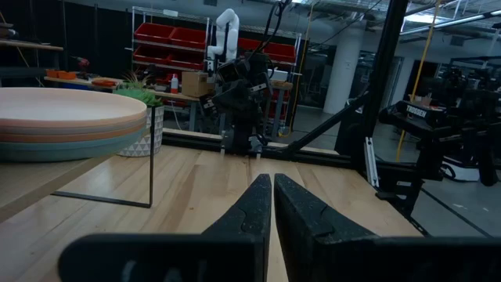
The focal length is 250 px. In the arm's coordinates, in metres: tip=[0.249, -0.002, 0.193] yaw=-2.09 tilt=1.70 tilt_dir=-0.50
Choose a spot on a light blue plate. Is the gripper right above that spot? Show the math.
Light blue plate: at (16, 152)
Spot straight below the gripper: below the picture
Offset right in the picture: about -0.211 m
Offset up in the picture: about 0.109 m
Picture right, in the arm's axes = (cos(yaw), sin(yaw)) = (cos(-2.09), sin(-2.09)) = (-0.496, -0.868)
Picture up, in the arm's axes = (-sin(yaw), cos(yaw)) = (0.868, -0.496)
Move = offset right * picture right + offset up * picture up = -0.211 * (-0.496, -0.868) + 0.109 * (0.868, -0.496) = (0.199, 0.129) m
Goal = tip + move = (0.249, -0.002) + (0.199, 0.129) = (0.448, 0.127) m
Length of the move = sqrt(0.199^2 + 0.129^2) = 0.237 m
Lined up (within 0.02 m)? 0.237 >= 0.02, so no
